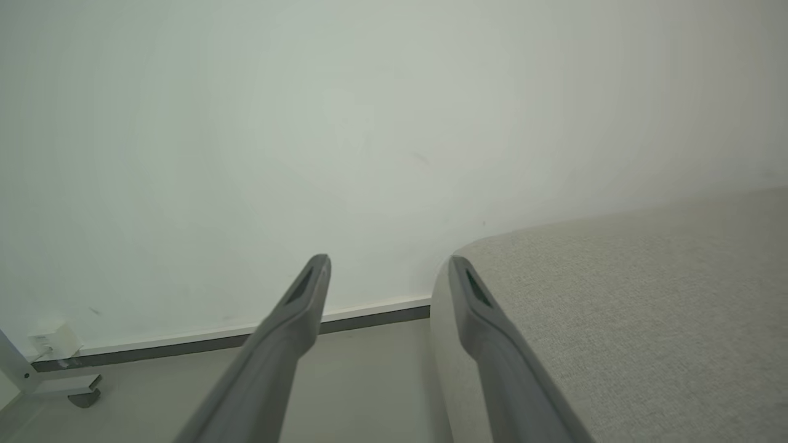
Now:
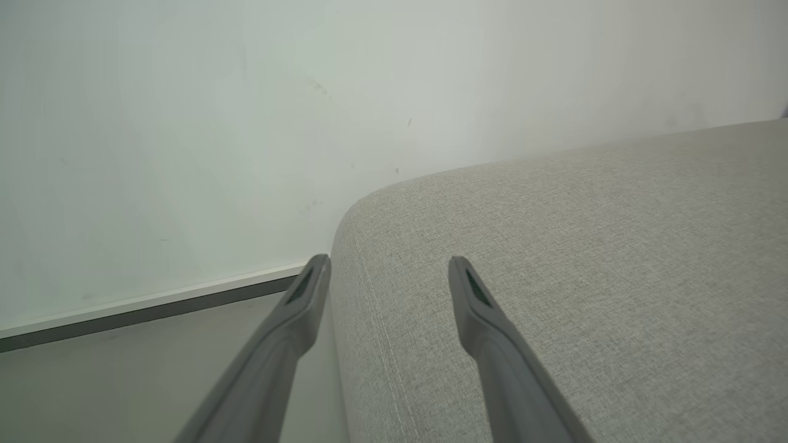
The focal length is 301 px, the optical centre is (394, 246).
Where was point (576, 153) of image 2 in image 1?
[656, 212]
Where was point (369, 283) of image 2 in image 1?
hidden
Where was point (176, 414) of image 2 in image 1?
[293, 421]
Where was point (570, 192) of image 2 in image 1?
[649, 248]
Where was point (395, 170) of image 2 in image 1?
[481, 223]
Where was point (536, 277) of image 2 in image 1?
[619, 316]
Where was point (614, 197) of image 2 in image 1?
[690, 253]
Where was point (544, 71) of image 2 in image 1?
[622, 135]
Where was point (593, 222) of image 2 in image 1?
[670, 274]
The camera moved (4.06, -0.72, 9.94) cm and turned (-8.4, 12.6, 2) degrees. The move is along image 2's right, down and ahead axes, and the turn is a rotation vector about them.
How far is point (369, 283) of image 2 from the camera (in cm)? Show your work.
Same point in image 1: hidden, so can't triangulate
Depth ≈ 26.4 cm
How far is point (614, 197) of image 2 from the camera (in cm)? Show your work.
Same point in image 1: (690, 253)
Lens distortion: too large to triangulate
Depth ≈ 26.8 cm
